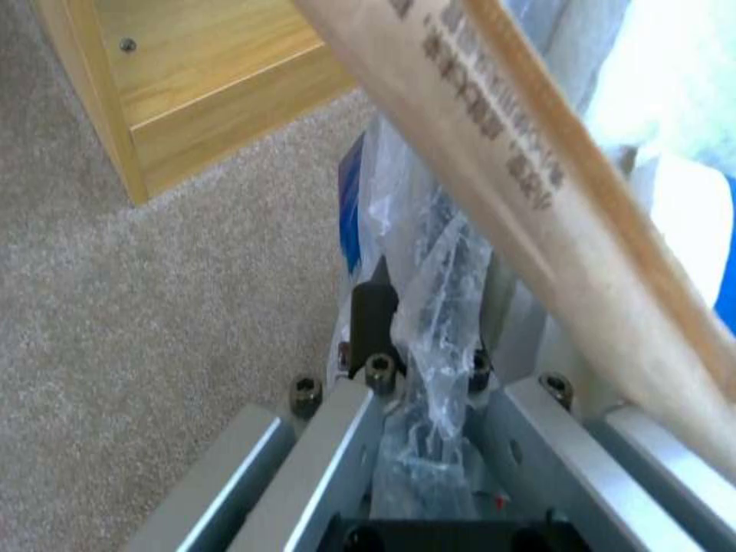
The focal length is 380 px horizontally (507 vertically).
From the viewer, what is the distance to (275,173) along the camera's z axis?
465mm

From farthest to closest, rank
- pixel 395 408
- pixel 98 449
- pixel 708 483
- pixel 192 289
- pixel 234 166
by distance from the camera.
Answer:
pixel 234 166, pixel 192 289, pixel 98 449, pixel 395 408, pixel 708 483

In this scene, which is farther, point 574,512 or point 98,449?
point 98,449

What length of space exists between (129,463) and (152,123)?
9.18 inches

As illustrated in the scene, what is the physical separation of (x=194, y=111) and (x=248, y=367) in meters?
0.201

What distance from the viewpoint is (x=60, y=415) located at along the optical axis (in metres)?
0.326

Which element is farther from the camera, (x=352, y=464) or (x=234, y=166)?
(x=234, y=166)

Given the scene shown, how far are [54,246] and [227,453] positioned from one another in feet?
1.346

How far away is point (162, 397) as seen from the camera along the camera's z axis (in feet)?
1.166

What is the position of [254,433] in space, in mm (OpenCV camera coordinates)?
(-24, 24, 78)

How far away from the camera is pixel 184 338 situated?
378 mm

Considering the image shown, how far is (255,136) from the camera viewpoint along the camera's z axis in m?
0.462

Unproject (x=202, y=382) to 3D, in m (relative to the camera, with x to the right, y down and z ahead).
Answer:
(-0.163, 0.078, 0.371)

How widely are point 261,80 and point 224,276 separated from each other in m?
0.165

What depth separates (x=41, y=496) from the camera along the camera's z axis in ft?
1.004

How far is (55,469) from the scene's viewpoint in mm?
314

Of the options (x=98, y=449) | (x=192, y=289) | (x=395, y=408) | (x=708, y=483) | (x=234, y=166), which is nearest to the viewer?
(x=708, y=483)

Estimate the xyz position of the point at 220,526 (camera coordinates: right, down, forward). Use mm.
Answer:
(-26, 33, 66)

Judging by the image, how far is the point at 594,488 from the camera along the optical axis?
0.067 m

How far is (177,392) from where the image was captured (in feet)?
1.184

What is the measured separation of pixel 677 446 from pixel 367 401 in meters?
0.063

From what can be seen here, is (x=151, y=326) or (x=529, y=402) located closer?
(x=529, y=402)

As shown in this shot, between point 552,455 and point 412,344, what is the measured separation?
41mm
